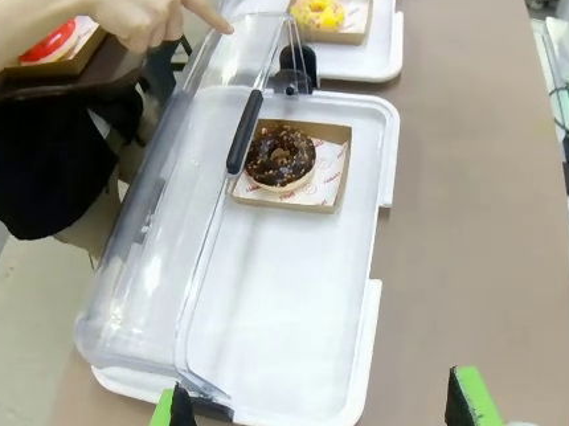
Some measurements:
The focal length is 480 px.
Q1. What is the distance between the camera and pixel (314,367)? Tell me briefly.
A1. The z-distance from the camera to pixel (314,367) is 490 millimetres.

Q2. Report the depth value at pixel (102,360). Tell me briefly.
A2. Pixel (102,360) lies at roughly 400 millimetres from the camera.

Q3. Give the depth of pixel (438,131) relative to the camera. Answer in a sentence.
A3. The estimated depth of pixel (438,131) from the camera is 651 millimetres.

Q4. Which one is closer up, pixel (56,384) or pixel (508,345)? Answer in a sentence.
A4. Measured from the camera, the closer of pixel (56,384) and pixel (508,345) is pixel (508,345).

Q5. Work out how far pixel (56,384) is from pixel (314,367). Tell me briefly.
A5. The straight-line distance between pixel (56,384) and pixel (314,367) is 1280 millimetres.

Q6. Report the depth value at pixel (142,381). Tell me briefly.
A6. The camera depth at pixel (142,381) is 485 millimetres.

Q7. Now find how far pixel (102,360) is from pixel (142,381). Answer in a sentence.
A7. The segment joining pixel (142,381) and pixel (102,360) has a length of 99 millimetres.

